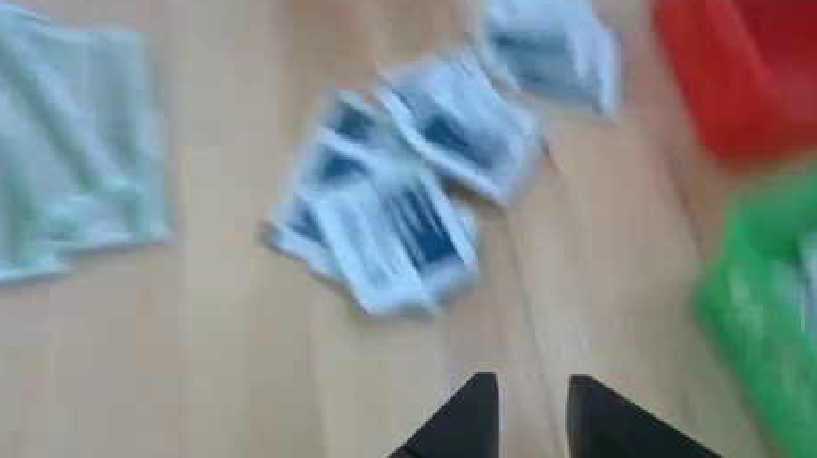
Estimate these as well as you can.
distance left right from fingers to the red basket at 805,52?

15.3 centimetres to the right

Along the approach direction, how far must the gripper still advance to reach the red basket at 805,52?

21.8 centimetres

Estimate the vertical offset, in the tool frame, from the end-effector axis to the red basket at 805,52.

6.7 centimetres up

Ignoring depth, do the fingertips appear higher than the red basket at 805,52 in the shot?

no

